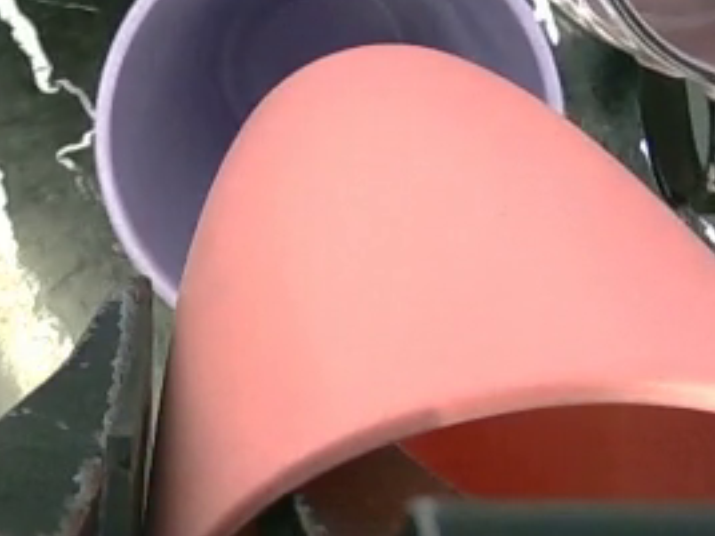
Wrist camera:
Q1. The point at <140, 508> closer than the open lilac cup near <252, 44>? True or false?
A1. True.

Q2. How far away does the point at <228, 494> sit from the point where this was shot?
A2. Its depth is about 3.3 in.

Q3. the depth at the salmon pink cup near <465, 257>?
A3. Roughly 3.8 in.

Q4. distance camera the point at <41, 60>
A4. I'd estimate 12.3 in.

